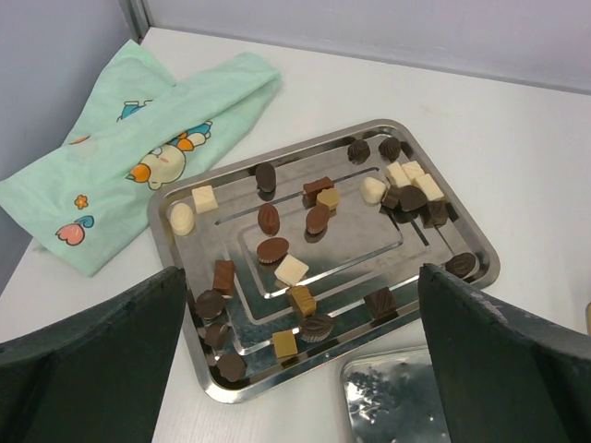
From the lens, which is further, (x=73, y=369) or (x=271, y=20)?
(x=271, y=20)

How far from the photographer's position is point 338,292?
0.43 metres

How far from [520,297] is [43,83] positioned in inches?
23.76

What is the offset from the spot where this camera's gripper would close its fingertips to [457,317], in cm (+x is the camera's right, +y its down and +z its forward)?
(4.2, 0.7, -4.2)

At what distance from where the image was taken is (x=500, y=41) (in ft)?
1.91

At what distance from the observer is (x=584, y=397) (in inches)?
2.31

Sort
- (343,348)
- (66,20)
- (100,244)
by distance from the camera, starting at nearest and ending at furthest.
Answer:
(343,348) → (100,244) → (66,20)

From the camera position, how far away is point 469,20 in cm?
56.2

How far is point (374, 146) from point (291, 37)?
24.4 cm

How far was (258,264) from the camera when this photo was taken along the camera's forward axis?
44.0 centimetres

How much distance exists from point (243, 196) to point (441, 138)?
0.28m

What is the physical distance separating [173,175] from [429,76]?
0.41 m

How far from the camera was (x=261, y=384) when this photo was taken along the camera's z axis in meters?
0.37

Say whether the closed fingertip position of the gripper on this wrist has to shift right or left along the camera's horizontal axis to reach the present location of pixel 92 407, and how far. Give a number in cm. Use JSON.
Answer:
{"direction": "left", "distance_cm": 4.5}

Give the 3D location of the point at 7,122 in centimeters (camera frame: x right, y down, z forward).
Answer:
(-31.1, -10.7, 43.6)

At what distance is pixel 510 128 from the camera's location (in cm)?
55.5

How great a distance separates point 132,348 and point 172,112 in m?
0.44

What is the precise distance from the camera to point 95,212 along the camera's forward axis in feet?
1.42

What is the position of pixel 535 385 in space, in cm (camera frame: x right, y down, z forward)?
(4.4, 3.0, 7.1)

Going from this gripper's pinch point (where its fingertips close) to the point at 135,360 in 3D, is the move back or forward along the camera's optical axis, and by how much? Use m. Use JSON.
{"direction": "back", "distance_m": 0.046}

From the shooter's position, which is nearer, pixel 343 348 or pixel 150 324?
pixel 150 324

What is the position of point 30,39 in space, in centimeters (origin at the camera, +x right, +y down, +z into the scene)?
(-29.5, -20.4, 44.9)

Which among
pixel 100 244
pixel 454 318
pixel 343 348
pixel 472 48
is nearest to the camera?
pixel 454 318

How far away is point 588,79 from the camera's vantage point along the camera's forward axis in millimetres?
604

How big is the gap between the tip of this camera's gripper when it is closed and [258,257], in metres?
0.29

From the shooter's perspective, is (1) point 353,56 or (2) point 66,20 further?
(1) point 353,56

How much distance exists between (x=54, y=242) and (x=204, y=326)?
0.18m
